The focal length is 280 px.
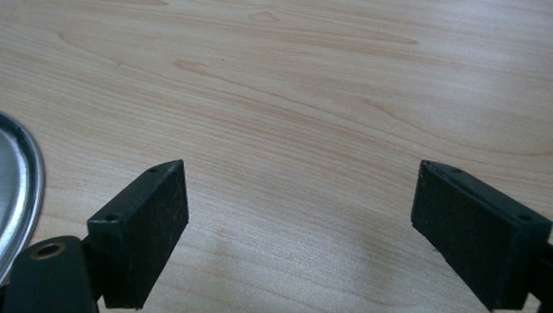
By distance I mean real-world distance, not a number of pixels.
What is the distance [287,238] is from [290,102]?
2.94 inches

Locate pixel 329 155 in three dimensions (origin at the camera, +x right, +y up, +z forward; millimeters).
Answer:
(27, 0, 141)

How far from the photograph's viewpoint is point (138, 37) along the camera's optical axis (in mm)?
189

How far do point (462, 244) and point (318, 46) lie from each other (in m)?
0.142

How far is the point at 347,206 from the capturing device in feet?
0.421

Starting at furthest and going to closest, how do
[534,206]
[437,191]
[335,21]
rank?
[335,21]
[534,206]
[437,191]

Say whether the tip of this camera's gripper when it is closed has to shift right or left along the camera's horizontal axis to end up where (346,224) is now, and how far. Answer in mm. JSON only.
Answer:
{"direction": "right", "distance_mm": 22}

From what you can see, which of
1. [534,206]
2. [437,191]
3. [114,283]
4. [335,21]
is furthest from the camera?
[335,21]

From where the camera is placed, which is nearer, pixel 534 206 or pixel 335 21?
pixel 534 206

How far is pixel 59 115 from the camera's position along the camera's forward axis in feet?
0.520

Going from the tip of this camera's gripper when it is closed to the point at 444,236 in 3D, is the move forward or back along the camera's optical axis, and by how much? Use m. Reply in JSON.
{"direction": "back", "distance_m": 0.030}

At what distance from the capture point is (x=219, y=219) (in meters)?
0.127

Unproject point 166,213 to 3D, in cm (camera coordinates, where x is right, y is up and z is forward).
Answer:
(-3.1, -1.6, 8.1)

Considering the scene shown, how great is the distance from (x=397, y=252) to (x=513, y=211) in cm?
6.1

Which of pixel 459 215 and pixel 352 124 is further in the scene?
pixel 352 124

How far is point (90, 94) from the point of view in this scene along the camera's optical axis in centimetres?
16.5

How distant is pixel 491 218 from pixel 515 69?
0.150 m

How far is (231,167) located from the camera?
0.458 ft

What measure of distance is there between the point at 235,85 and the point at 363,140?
3.10 inches

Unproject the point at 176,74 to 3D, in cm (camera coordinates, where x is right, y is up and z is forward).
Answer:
(-6.0, 4.9, 17.1)

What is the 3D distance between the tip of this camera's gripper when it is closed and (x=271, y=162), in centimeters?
3.0

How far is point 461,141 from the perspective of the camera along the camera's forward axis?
0.470 feet

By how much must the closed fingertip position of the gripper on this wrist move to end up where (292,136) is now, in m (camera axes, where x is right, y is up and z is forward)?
(0.000, 0.017, 0.035)

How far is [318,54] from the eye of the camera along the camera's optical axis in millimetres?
177

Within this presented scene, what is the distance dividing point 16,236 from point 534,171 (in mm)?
238

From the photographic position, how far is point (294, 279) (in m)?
0.114
